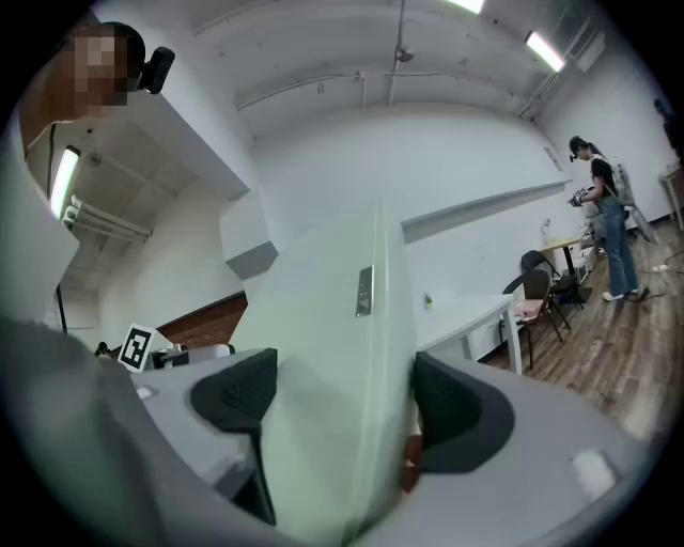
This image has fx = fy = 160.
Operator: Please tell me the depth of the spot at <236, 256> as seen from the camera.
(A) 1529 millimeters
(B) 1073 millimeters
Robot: B
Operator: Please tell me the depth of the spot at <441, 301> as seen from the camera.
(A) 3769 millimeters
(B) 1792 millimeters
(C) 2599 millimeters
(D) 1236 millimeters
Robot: D
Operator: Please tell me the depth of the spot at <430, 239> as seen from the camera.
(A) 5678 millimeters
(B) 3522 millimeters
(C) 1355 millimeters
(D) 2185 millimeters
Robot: C
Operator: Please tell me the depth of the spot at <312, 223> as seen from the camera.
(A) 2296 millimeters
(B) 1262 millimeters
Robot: B
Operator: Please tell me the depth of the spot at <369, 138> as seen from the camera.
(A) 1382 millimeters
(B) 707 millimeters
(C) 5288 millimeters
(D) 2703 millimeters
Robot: A
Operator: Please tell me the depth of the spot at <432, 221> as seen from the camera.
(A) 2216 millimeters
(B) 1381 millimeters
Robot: B
